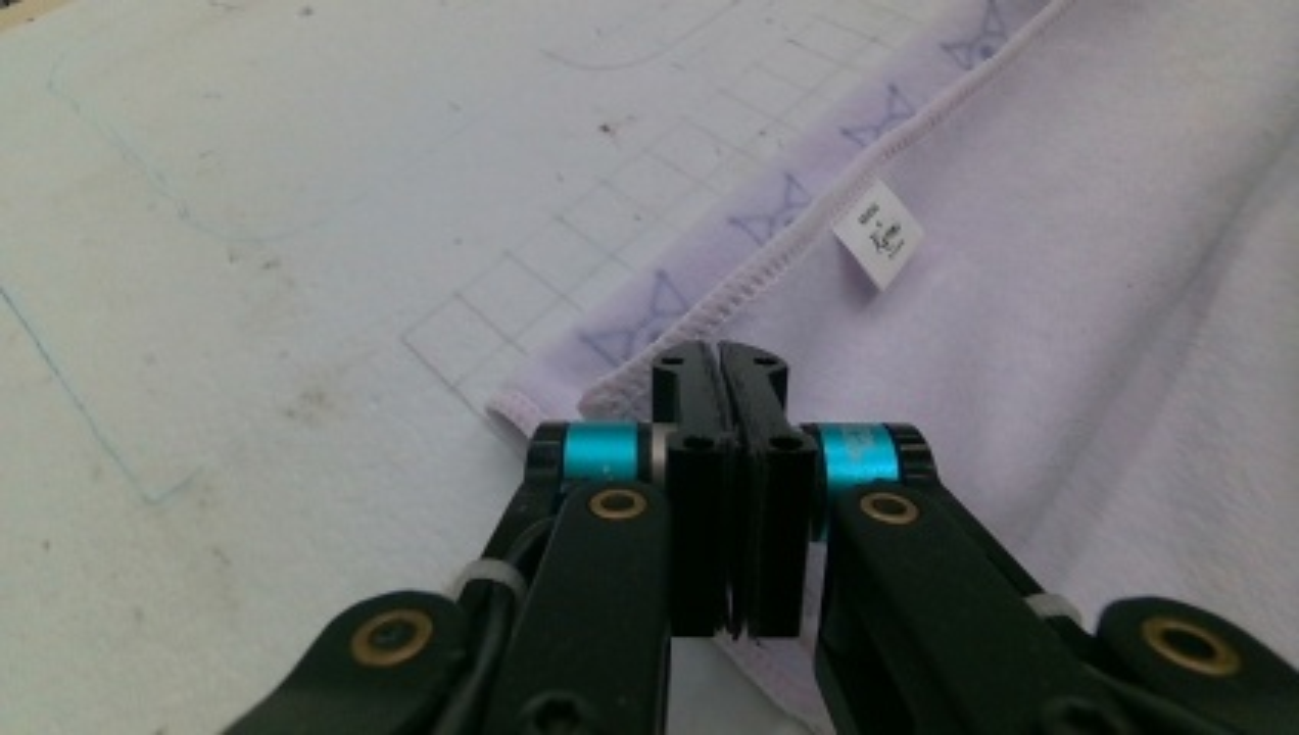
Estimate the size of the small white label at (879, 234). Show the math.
Real span ≈ 2.1 cm
Edges: (855, 207), (906, 264)
Apparent span = √((906 - 855)² + (264 - 207)²) = 76 px
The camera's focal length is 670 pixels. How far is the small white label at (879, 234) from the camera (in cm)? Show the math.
Depth = focal length × real span / apparent span = 670 × 2.1 / 76 = 18.5 cm
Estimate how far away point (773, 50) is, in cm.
25.0
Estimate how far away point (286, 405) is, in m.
0.171
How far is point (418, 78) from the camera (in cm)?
24.8
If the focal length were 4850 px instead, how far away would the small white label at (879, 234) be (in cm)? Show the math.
Depth = focal length × real span / apparent span = 4850 × 2.1 / 76 = 134.0 cm
